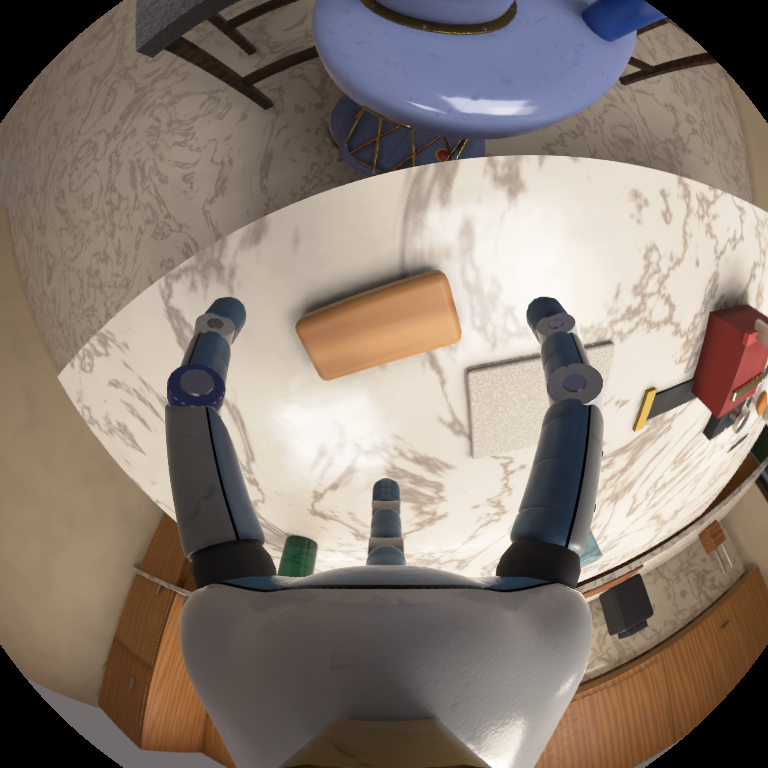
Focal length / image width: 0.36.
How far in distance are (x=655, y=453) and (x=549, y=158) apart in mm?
542

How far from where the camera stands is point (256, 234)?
195 millimetres

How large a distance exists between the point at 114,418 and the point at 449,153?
983 millimetres

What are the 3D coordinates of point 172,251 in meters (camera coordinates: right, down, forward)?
(-1.014, -0.635, 0.964)

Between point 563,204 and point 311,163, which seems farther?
point 311,163

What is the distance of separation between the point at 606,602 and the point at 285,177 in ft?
10.116

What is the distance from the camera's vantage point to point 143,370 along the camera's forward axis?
0.272 meters

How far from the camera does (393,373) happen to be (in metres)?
0.267

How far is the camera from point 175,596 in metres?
1.415

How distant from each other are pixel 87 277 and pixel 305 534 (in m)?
2.058

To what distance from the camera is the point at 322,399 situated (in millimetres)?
287

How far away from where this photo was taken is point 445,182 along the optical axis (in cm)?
17.2

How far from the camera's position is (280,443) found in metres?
0.326

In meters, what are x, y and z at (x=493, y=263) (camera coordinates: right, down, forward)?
(0.091, -0.100, 0.206)

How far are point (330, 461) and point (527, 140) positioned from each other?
1.289m

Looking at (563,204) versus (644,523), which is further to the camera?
(644,523)

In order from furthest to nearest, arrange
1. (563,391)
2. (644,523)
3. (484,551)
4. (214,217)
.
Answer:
(214,217) > (644,523) > (484,551) > (563,391)

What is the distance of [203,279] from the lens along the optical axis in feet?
0.702

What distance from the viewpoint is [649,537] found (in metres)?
0.669

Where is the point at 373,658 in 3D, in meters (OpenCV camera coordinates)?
(-0.001, 0.026, 0.018)

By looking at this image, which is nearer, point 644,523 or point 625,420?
point 625,420

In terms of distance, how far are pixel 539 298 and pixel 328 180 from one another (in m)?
1.082

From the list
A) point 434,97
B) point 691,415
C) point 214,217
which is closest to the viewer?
point 434,97
